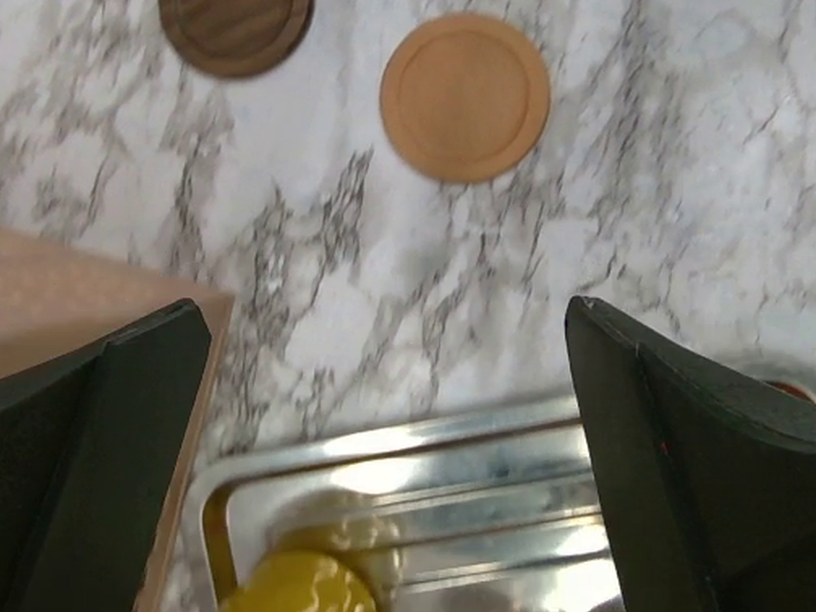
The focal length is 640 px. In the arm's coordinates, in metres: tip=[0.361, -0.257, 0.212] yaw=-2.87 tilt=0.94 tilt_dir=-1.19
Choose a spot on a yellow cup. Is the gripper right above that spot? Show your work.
Yellow cup: pixel (297, 586)
Going straight down, the gripper lands at: (453, 288)
Error right in the picture ≈ -0.074 m
Error up in the picture ≈ -0.144 m
Picture right, in the arm's axes = (cos(yaw), sin(yaw)) = (cos(-2.87), sin(-2.87)) = (-0.963, -0.268)
Picture up, in the arm's axes = (-sin(yaw), cos(yaw)) = (0.268, -0.963)
Move = error right · picture right + error up · picture up = -0.074 · (-0.963, -0.268) + (-0.144) · (0.268, -0.963) = (0.033, 0.159) m
New position = tip + move = (0.361, -0.257) + (0.033, 0.159) = (0.394, -0.098) m
Length of the move = √(0.033² + 0.159²) = 0.162 m
Lined up (within 0.02 m)? 0.162 ≥ 0.02, so no
